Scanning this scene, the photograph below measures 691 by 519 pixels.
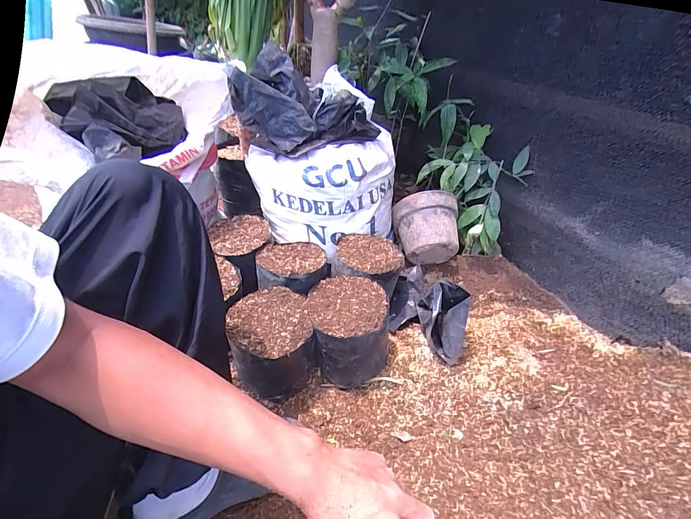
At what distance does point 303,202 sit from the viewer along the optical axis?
2.521ft

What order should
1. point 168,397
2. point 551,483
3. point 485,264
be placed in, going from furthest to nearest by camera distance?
point 485,264 > point 551,483 > point 168,397

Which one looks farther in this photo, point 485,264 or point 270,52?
point 485,264

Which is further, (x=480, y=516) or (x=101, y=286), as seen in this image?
(x=480, y=516)

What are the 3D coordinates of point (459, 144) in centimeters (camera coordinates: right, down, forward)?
(35.7, -35.9, 104.2)

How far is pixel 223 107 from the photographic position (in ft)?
2.560

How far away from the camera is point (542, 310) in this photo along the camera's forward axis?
0.861 metres

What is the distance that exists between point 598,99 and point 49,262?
96.5cm

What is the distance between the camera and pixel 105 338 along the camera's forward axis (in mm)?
281

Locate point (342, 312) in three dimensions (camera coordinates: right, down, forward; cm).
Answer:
(-0.6, 9.8, 62.0)

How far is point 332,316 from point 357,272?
0.127m

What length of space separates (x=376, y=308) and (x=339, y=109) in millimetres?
448

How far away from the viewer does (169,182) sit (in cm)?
38.5

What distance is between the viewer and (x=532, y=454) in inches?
20.13

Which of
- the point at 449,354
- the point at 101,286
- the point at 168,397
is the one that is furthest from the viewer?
the point at 449,354

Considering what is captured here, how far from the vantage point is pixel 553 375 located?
1.985 ft

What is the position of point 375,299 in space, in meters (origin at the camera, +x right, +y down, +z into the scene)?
(0.058, 0.077, 0.639)

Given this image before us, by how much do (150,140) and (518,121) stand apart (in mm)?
899

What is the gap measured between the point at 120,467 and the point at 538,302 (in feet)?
3.101

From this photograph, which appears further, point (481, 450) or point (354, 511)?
point (481, 450)

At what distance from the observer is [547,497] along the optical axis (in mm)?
456

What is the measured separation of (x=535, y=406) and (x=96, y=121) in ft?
3.193

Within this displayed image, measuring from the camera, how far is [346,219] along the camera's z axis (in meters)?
0.790
